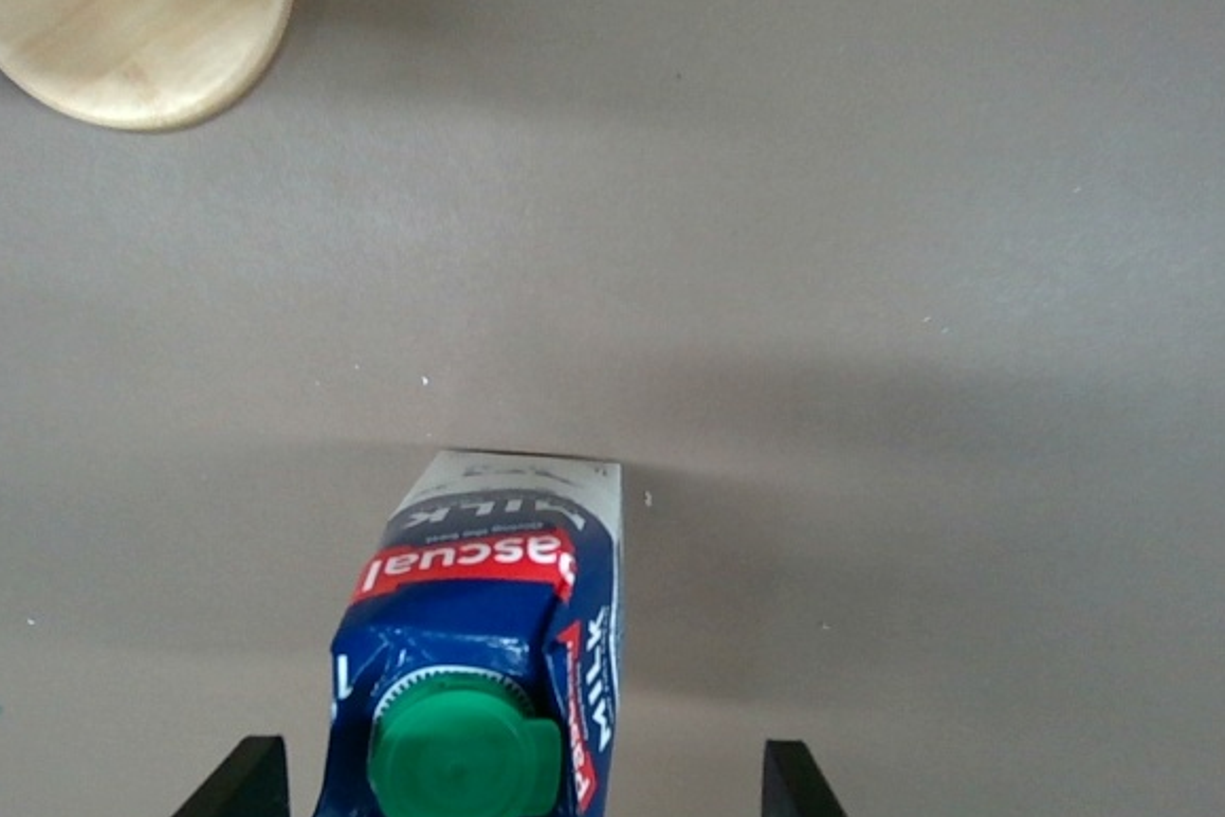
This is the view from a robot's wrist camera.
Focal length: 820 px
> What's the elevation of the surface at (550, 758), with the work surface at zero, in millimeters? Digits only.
190
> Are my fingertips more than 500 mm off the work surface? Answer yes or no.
no
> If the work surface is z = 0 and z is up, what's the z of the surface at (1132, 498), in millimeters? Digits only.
0
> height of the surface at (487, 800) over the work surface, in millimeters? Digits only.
196
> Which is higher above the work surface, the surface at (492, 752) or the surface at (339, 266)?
surface at (492, 752)
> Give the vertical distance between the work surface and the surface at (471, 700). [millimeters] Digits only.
193
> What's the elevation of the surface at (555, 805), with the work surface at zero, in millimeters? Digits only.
191
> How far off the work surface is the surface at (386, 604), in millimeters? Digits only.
176
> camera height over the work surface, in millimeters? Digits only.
330
